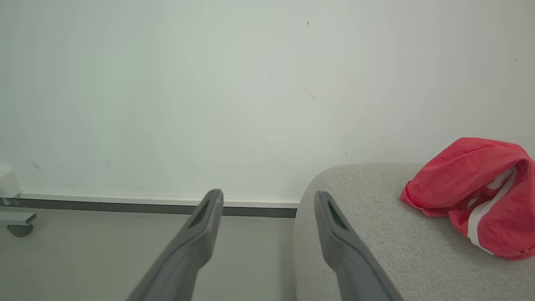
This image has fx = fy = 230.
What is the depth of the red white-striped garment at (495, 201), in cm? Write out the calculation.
True size: about 9.7 cm
Opposite edges: (472, 241), (526, 152)
Apparent size = sqrt((526 - 472)^2 + (241 - 152)^2) = 104 px
Distance from the camera = focal length * true size / apparent size = 230 * 9.7 / 104 = 21.5 cm
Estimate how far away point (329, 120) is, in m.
0.668
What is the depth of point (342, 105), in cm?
64.4
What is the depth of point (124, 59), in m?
0.596
